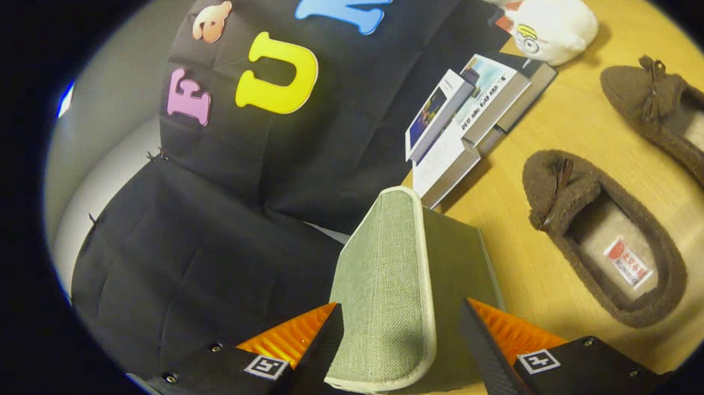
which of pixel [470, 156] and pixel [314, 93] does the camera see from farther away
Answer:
Pixel [314, 93]
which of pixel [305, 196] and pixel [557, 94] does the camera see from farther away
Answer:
Pixel [305, 196]
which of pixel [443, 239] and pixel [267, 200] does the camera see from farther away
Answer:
Pixel [267, 200]
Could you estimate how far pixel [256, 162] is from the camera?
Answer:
~102.4 cm
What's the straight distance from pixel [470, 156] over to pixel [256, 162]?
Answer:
~91.1 cm
